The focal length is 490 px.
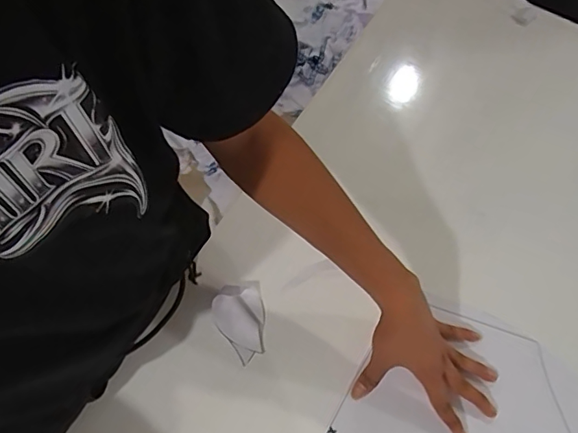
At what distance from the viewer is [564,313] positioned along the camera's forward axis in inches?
25.93

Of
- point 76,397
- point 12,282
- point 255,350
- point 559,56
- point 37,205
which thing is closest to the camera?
point 37,205

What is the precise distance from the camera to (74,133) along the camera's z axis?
247 millimetres

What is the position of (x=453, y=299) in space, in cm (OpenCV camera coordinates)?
(20.3, 10.3, 60.4)

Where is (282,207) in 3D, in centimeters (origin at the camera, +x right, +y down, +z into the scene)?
(-0.7, -0.9, 48.3)

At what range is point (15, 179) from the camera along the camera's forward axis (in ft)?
0.759

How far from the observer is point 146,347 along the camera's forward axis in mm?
563

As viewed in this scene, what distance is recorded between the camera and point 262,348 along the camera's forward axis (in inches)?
22.45

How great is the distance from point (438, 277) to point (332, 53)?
1334 mm

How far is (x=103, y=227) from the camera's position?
0.297 m

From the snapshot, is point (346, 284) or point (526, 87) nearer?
point (346, 284)

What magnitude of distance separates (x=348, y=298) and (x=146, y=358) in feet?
0.803

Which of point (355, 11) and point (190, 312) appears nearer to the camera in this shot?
point (190, 312)

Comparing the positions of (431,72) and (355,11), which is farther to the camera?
(355,11)

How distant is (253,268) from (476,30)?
23.21 inches

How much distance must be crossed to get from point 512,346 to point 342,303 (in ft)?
0.667

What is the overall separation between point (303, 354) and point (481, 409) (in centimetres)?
20.6

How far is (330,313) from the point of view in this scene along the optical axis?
1.921ft

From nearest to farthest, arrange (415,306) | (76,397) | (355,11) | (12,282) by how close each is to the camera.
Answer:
(12,282)
(76,397)
(415,306)
(355,11)

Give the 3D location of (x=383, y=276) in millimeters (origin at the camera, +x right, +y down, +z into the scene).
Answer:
(94, 60, 485)

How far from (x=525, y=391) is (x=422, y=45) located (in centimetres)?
68.9

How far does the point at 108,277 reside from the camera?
33.9cm

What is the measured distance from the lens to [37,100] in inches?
8.88
